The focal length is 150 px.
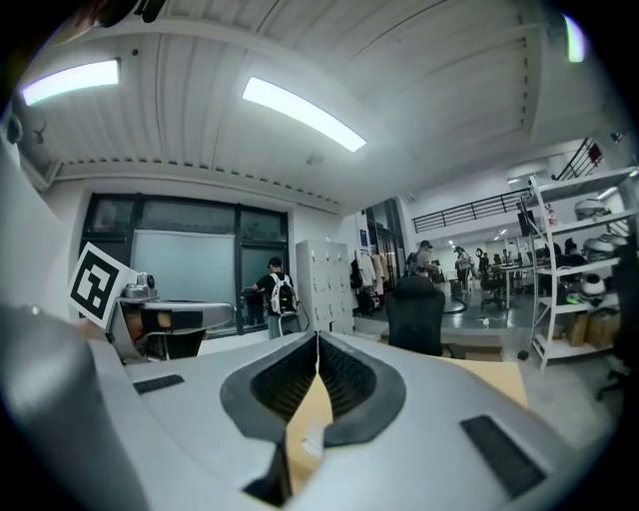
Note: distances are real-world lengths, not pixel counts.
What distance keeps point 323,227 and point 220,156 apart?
7.038 feet

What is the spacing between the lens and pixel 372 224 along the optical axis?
4.614 metres

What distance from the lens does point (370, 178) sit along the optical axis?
2.323m

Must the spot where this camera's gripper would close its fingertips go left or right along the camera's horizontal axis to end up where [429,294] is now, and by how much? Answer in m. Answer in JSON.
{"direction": "right", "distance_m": 0.873}

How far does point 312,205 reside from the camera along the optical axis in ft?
9.260

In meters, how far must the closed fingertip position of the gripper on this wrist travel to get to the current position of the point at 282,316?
1.782

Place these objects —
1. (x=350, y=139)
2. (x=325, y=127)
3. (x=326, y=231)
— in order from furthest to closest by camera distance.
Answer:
1. (x=326, y=231)
2. (x=350, y=139)
3. (x=325, y=127)

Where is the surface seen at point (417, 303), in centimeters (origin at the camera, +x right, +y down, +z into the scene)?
(77.7, 37.4, 104.9)

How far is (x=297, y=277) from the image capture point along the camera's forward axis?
8.007 feet

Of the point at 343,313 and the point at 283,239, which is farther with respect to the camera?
the point at 283,239

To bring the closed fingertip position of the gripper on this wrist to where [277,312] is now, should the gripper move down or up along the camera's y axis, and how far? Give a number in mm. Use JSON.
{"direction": "down", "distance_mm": 624}

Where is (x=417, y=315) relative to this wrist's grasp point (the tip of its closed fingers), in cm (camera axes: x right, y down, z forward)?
(77.7, 41.1, 91.6)

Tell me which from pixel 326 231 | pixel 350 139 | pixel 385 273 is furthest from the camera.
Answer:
pixel 385 273

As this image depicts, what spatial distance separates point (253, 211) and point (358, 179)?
193.0 cm

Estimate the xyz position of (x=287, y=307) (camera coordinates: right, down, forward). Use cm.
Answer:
(-40.8, 64.4, 182.5)

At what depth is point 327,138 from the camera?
150.6cm

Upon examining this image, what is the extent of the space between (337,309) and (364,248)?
1.987 m

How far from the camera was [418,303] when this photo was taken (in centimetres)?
104.5

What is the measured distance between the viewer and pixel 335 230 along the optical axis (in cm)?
324.3

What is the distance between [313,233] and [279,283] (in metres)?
1.327

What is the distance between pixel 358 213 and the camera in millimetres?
3907

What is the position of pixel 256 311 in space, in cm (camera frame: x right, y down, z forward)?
(-103.5, 90.2, 228.8)

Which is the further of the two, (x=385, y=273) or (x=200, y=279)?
(x=385, y=273)

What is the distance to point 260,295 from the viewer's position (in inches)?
92.79

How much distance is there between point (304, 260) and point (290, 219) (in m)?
0.928

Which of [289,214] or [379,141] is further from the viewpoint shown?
[289,214]

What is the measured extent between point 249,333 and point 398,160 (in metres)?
3.517
